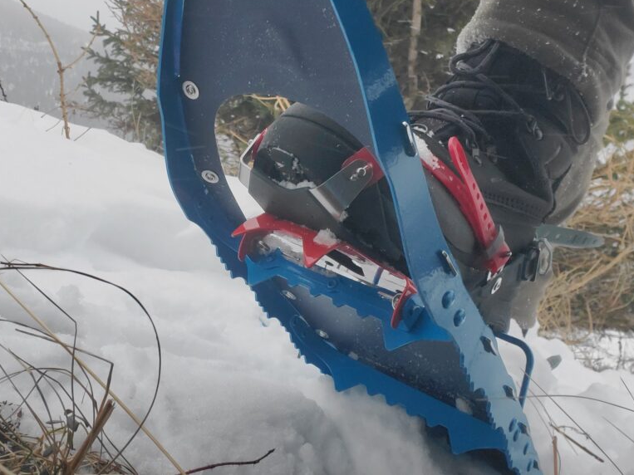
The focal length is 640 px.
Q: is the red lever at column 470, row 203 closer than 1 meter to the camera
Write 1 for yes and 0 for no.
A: 1
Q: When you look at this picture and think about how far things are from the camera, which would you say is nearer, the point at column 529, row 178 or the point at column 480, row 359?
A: point at column 480, row 359
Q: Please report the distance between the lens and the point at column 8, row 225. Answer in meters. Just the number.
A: 0.750
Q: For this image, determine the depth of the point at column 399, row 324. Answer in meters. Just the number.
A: 0.456
